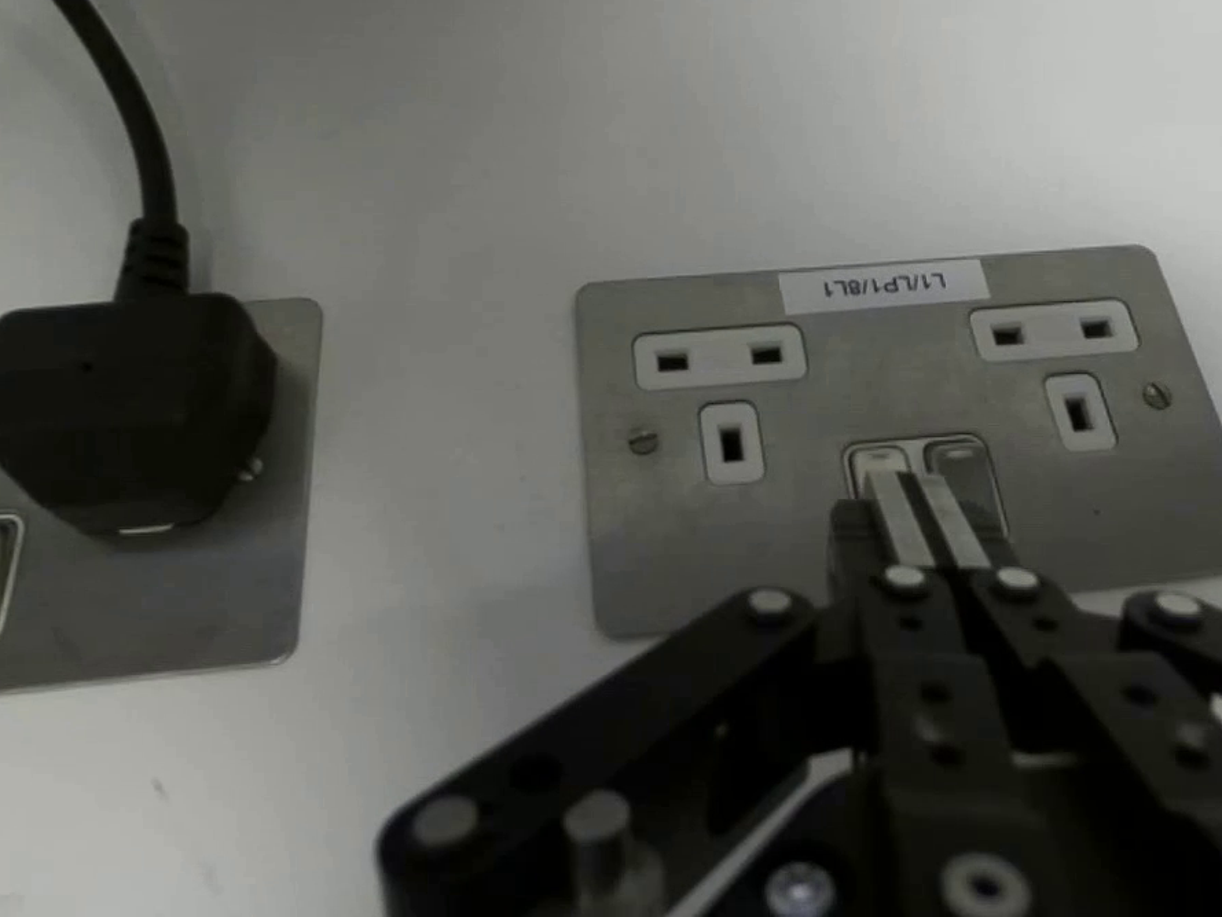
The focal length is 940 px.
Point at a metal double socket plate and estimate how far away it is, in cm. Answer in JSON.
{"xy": [681, 561], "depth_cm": 19.9}
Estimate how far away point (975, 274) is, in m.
0.235
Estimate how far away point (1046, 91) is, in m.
0.263
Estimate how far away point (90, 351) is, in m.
0.185
